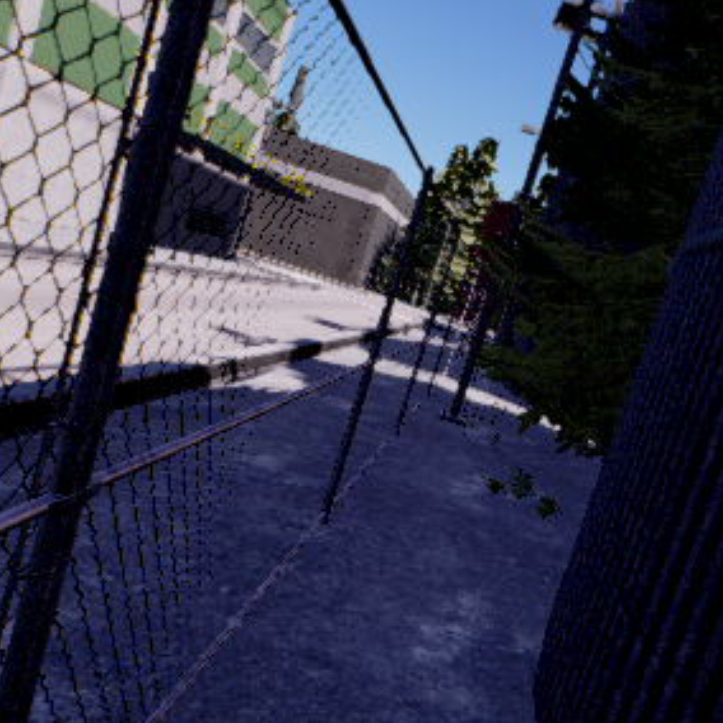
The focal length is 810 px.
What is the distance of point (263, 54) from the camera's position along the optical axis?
4953 cm

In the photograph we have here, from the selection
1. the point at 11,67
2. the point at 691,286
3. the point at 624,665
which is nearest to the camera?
the point at 624,665

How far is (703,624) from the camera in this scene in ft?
9.18

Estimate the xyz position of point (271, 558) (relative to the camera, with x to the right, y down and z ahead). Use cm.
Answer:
(-62, 147, 605)

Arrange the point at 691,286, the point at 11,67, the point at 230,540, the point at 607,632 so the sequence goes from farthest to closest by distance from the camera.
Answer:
the point at 11,67, the point at 230,540, the point at 691,286, the point at 607,632

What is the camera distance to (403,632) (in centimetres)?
536

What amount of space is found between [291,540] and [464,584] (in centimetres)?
146

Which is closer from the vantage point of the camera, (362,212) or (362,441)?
(362,441)

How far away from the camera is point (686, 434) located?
3.50 metres

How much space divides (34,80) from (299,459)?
25.2 meters

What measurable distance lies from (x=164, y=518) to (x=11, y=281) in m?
11.9

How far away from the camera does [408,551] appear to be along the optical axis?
7.05 meters

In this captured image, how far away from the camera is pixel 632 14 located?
23289 mm

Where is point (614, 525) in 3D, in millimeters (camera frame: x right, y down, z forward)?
(1402, 908, 4254)

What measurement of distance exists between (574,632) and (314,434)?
260 inches

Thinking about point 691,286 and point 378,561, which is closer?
point 691,286

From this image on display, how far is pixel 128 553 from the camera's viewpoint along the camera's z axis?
557 centimetres

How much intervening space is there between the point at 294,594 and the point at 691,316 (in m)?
3.17

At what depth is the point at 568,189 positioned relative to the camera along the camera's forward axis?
1352 cm

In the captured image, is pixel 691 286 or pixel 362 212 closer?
pixel 691 286

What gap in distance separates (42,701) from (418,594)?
9.89 feet

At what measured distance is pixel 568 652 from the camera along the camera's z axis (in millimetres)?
4335

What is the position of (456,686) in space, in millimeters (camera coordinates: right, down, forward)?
(599, 1990, 4792)
